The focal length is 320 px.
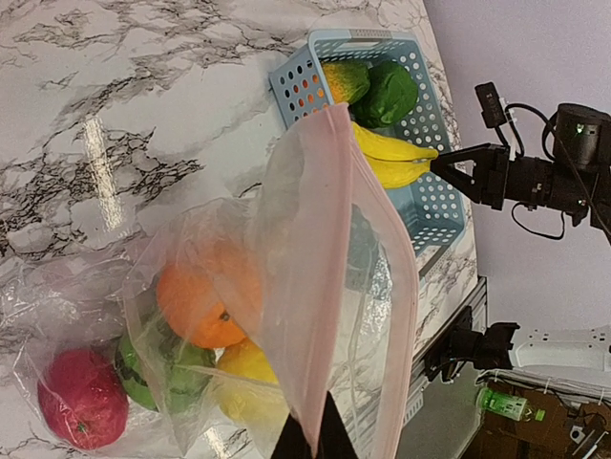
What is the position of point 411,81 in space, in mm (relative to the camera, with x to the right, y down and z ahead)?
(131, -200, 373)

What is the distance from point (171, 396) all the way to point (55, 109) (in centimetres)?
25.0

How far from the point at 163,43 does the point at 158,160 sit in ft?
0.377

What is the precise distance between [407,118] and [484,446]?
10.004ft

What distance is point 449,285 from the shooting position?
0.592 meters

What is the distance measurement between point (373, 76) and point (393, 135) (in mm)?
117

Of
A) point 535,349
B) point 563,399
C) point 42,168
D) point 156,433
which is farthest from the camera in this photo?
point 563,399

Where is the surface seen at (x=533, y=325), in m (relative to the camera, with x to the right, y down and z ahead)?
(0.562, 0.227, 0.664)

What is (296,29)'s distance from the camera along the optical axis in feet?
1.114

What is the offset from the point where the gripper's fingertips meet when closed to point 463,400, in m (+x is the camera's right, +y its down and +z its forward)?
(0.392, 0.371, 0.604)

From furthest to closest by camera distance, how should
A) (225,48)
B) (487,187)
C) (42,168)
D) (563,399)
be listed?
(563,399) > (487,187) > (225,48) > (42,168)

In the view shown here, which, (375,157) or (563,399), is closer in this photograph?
(375,157)

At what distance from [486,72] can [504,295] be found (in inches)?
20.75

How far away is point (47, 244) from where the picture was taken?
0.638ft

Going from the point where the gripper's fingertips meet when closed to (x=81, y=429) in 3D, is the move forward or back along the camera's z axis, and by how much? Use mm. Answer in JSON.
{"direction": "forward", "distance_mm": 61}

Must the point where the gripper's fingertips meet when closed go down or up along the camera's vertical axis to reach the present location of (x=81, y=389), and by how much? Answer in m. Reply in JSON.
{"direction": "down", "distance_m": 0.054}

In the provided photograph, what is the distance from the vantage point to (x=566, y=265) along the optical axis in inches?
22.13

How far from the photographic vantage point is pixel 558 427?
166.2 cm

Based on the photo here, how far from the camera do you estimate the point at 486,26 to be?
50.4 cm

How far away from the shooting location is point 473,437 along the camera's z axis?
0.803 m

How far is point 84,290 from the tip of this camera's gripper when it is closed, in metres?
0.222

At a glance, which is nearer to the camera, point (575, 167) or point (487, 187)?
point (575, 167)

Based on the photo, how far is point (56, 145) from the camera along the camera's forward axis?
7.68 inches

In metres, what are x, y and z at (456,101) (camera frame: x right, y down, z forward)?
(0.317, -0.292, 0.615)

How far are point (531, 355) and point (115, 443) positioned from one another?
1.951 ft

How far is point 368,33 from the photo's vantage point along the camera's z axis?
29.8cm

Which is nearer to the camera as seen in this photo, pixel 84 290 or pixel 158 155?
pixel 84 290
